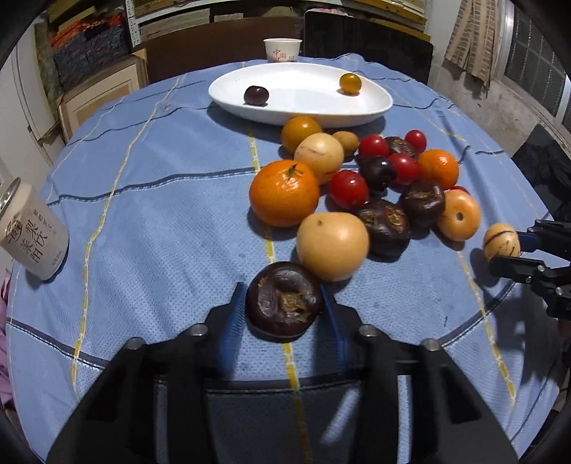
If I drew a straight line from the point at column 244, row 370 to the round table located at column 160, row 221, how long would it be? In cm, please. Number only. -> 13
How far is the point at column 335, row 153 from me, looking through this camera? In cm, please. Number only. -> 15
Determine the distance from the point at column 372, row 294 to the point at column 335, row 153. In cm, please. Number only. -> 10
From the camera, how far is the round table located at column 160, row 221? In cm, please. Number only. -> 15
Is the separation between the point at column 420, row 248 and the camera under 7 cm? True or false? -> False.
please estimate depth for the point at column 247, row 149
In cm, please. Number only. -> 20
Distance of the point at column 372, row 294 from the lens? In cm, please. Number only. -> 13
